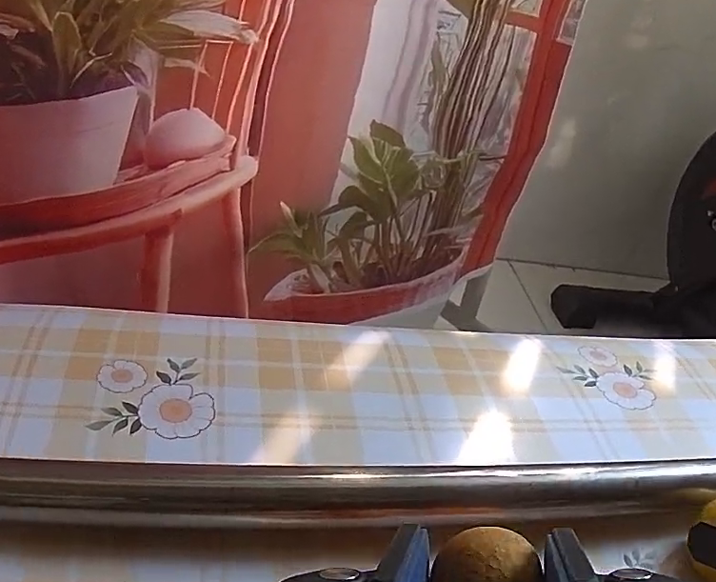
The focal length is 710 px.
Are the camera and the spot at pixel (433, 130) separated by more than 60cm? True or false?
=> True.
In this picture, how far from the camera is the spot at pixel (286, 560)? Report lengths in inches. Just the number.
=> 10.9
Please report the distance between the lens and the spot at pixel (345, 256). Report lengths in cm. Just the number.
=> 86.5
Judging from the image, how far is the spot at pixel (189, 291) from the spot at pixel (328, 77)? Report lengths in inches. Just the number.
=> 9.8
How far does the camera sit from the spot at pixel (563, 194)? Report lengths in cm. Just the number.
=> 147.0
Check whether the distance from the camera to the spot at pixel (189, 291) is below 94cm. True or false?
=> True.
